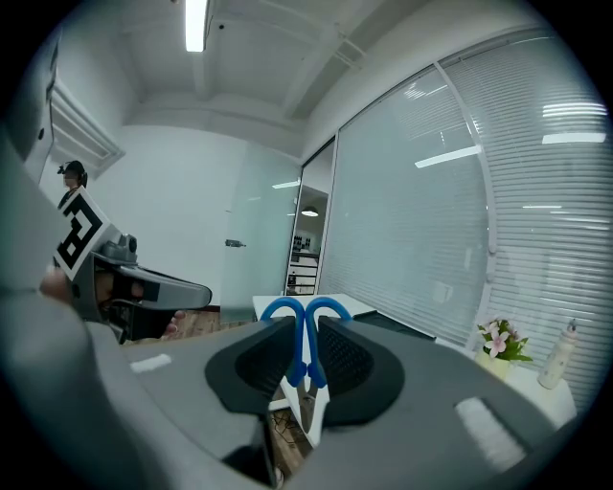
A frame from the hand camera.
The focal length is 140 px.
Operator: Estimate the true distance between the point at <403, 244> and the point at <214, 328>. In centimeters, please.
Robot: 209.2
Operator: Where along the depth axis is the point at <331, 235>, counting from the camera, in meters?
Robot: 1.279
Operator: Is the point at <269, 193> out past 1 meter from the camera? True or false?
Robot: True
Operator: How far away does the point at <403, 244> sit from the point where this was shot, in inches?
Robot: 26.9
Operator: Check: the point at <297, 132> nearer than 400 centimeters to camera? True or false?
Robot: True
